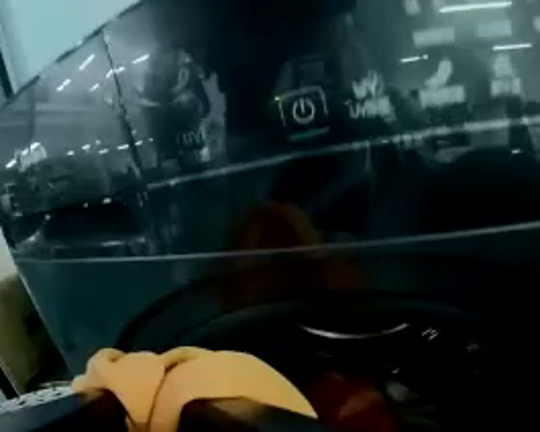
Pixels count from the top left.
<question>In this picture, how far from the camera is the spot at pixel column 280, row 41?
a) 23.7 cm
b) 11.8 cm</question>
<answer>b)</answer>
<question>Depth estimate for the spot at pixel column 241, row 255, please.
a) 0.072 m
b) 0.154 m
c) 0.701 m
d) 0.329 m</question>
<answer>b)</answer>
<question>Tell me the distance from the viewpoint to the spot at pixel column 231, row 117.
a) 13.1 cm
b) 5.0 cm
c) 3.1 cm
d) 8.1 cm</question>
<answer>a)</answer>
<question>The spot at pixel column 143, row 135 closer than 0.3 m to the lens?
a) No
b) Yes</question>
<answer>b)</answer>
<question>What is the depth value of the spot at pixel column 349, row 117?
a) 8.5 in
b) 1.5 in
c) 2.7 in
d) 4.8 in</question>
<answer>d)</answer>
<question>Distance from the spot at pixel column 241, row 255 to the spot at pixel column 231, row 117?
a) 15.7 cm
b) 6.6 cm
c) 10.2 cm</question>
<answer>b)</answer>
